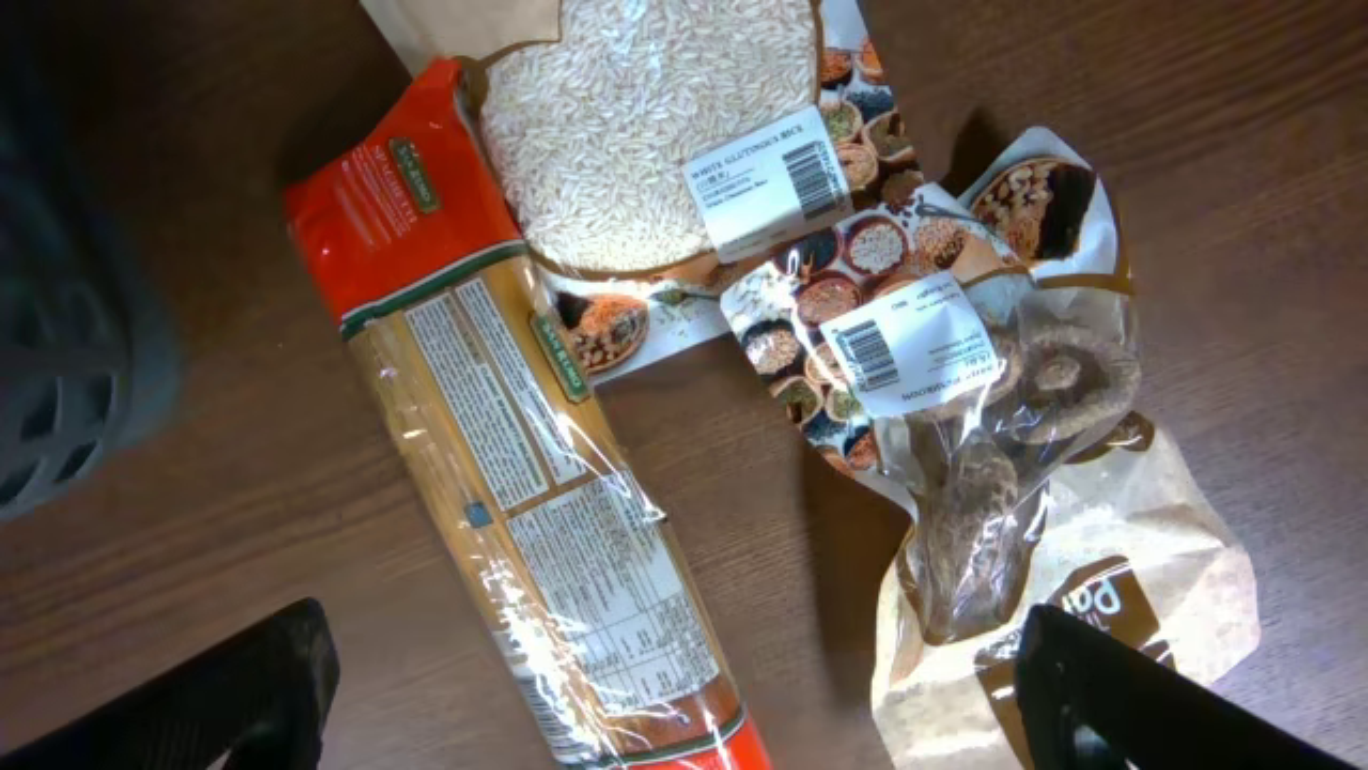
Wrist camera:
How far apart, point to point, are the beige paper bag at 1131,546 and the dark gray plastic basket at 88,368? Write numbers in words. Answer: thirty-seven centimetres
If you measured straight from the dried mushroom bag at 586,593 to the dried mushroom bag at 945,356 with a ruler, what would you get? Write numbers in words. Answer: fourteen centimetres
